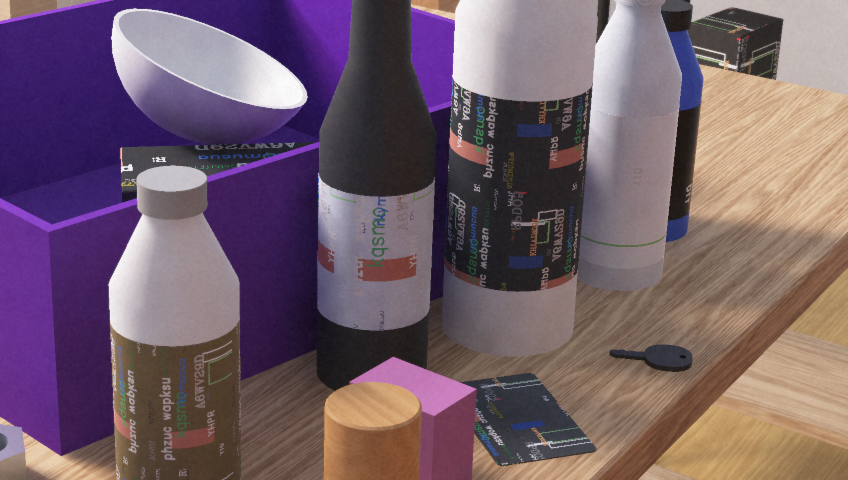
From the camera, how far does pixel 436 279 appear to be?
1.012m

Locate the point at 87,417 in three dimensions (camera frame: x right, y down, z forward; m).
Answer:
(-0.166, 0.088, 0.844)

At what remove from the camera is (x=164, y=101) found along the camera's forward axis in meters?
0.985

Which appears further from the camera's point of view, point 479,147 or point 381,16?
point 479,147

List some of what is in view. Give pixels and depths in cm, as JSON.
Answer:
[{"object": "bowl", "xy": [206, 68], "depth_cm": 108.4}, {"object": "card", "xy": [524, 421], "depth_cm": 88.6}]

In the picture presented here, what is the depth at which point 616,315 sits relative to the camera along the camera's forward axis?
1006 millimetres

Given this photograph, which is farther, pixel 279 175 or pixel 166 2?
pixel 166 2

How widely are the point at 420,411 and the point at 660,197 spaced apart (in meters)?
0.354

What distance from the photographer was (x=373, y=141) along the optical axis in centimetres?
84.9

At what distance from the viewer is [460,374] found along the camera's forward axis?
0.932 m

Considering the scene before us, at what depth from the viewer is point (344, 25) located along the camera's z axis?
1.199 metres

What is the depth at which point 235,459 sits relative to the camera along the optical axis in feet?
2.570

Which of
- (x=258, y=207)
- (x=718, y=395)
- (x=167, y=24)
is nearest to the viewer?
(x=258, y=207)

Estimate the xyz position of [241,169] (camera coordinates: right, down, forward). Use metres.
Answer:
(-0.093, -0.036, 0.872)

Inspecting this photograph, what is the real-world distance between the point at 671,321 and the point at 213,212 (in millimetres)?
293

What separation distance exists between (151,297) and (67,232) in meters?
0.088

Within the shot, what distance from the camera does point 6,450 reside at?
80.3 cm

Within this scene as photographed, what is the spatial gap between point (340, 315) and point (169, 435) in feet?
0.520
